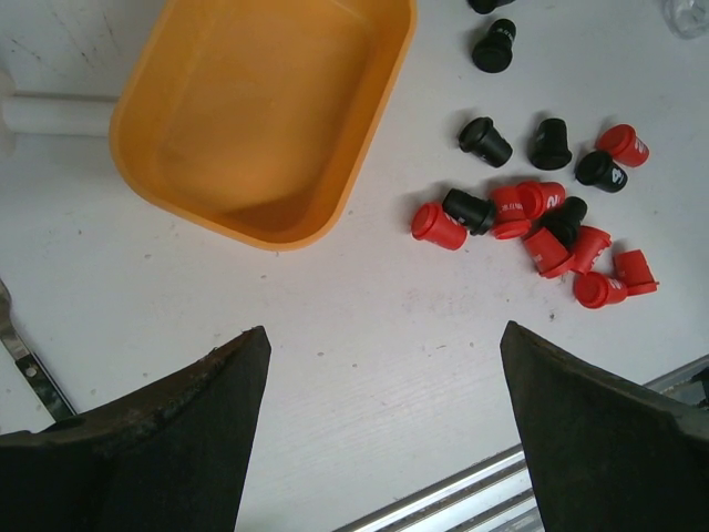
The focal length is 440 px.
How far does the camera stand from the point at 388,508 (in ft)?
1.268

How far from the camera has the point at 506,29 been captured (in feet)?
1.295

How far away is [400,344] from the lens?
392mm

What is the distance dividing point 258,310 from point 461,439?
223 mm

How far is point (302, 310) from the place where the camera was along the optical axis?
0.371m

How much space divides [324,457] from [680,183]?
47.7 cm

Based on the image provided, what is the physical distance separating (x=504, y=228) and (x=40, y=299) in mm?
382

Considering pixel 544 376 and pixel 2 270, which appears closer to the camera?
pixel 544 376

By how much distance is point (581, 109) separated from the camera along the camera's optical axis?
0.444m

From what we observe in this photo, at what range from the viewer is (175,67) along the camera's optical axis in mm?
326

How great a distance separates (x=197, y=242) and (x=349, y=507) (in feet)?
0.860

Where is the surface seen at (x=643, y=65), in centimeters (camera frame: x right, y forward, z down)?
(31.2, 46.6, -21.9)

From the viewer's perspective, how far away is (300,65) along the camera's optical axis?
371 millimetres

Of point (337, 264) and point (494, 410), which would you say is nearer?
point (337, 264)

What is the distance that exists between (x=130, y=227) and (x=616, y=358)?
0.480m

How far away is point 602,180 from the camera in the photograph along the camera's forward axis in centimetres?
41.7

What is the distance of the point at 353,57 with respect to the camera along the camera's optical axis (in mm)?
382

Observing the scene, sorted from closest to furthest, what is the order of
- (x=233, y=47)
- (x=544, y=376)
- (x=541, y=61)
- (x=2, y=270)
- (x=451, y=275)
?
1. (x=544, y=376)
2. (x=2, y=270)
3. (x=233, y=47)
4. (x=451, y=275)
5. (x=541, y=61)

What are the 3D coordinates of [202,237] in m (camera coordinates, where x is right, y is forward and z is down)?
(-0.124, 0.351, -0.024)

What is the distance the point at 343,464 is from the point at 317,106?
12.26 inches

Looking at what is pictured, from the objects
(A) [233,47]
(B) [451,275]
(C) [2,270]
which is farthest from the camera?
(B) [451,275]

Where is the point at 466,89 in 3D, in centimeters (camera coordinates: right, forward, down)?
(10.7, 41.2, -17.0)

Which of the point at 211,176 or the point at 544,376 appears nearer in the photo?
the point at 544,376
